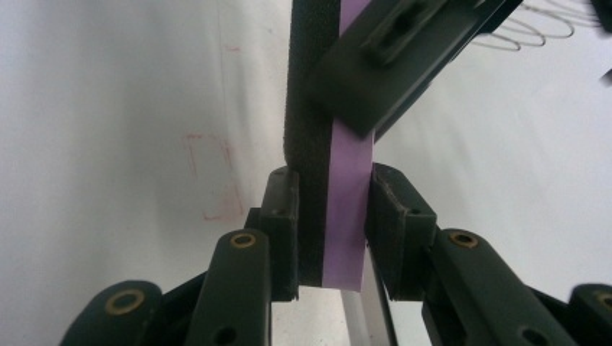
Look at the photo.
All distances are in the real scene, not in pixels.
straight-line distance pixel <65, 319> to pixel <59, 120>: 2.8 in.
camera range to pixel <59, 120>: 4.6 in.
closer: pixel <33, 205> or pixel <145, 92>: Pixel <33, 205>.
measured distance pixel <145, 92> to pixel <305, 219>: 4.1 in.
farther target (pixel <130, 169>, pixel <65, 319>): Pixel <130, 169>.
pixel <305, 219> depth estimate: 3.7 in.
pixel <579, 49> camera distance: 20.9 in.
